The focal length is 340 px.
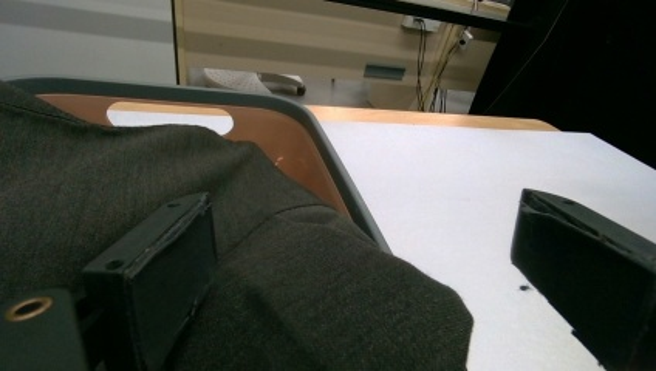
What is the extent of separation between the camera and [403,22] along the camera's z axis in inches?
57.68

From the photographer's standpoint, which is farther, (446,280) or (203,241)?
(446,280)

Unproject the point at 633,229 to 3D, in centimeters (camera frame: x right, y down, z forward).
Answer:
(34.4, 5.0, 37.6)

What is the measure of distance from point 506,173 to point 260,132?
1.068ft

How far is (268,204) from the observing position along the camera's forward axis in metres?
0.181

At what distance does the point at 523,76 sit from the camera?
1376 millimetres

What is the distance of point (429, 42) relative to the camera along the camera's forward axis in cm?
154.8

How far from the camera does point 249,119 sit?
25.9 centimetres

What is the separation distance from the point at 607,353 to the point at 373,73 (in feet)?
5.332

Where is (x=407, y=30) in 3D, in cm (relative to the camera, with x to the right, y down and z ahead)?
(35.3, -69.5, 149.4)

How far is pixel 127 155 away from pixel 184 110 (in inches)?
11.73

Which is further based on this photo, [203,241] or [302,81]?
[302,81]

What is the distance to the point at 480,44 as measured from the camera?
5.316 feet

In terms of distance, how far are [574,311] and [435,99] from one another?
1832 mm

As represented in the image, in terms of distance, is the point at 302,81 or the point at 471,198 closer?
the point at 471,198

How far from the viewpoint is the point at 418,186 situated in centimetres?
36.4

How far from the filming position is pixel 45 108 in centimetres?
17.0
